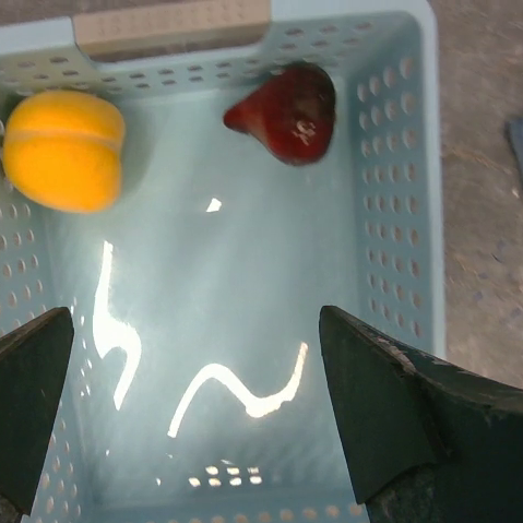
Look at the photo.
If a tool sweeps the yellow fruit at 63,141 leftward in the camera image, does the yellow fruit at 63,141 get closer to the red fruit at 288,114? no
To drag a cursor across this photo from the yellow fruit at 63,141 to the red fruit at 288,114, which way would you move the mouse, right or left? right
